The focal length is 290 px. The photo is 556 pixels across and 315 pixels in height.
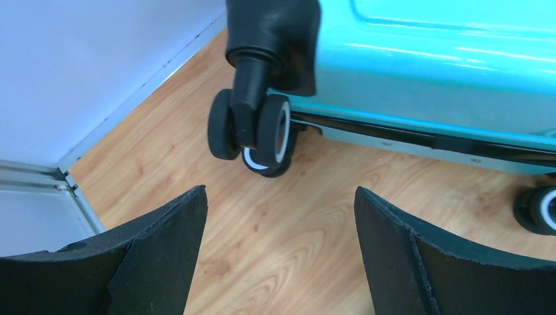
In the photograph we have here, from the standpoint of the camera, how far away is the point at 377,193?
36.8 centimetres

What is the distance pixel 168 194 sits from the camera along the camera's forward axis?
420 mm

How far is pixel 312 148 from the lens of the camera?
393 millimetres

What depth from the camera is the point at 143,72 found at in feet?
1.51

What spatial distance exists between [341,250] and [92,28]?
1.361ft

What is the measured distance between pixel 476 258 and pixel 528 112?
0.511ft

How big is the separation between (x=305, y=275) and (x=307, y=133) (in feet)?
0.61

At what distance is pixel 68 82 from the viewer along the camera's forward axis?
39.0 centimetres

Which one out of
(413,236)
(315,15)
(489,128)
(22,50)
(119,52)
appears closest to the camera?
(413,236)

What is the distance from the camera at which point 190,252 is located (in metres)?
0.12

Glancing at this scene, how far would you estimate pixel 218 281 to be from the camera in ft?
1.26

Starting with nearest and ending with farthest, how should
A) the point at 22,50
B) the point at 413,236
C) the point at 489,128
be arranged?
the point at 413,236 < the point at 489,128 < the point at 22,50

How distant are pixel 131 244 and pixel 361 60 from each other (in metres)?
0.15

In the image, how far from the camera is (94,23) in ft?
1.17

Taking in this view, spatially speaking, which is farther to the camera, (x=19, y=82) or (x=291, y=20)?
(x=19, y=82)

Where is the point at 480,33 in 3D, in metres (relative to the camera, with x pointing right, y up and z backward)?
(0.110, 0.067, -0.153)

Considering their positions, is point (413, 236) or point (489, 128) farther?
point (489, 128)

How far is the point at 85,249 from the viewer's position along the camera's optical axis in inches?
2.82

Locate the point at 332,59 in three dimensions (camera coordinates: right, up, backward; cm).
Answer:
(3.3, 5.9, -17.3)

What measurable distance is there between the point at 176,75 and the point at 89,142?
183 mm

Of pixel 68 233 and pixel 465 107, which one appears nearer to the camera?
pixel 465 107

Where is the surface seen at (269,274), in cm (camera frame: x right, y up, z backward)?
(-1.0, -15.1, -37.5)

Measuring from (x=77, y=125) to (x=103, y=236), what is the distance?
45.6cm
